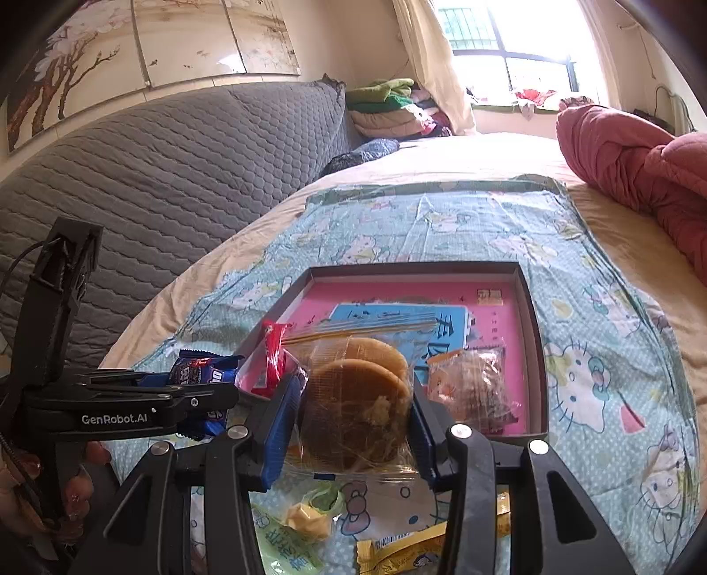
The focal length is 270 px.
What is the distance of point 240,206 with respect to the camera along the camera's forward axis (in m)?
0.810

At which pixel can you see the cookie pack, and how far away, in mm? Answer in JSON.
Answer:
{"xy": [196, 369], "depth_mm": 169}

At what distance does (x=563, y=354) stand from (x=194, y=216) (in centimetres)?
86.7

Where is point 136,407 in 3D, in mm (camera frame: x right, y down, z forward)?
(-97, 44, 89)

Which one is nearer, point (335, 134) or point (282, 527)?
point (282, 527)

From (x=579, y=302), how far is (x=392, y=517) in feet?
1.013

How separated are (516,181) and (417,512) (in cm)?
70.8

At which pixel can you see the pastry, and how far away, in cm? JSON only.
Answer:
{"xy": [475, 381], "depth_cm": 16.2}

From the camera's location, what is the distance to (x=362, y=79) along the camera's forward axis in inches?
62.38

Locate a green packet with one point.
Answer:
[287,546]

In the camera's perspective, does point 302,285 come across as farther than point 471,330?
Yes

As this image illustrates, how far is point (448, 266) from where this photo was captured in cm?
32.7

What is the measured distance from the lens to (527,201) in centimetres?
47.5

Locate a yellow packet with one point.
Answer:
(404,553)

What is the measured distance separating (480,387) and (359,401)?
103 millimetres

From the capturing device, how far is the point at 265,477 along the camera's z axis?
6.3 centimetres

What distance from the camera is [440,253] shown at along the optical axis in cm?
40.0

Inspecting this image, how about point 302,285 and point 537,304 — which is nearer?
point 537,304

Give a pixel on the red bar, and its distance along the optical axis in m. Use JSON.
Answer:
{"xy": [269, 361], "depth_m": 0.261}

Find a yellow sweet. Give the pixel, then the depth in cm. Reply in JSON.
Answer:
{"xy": [307, 515], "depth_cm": 14.1}

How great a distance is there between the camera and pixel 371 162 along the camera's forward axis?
113.8 cm

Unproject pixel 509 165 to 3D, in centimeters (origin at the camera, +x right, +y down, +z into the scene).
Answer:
(52.6, -47.7, 69.0)

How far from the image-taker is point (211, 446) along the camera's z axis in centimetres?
6.6
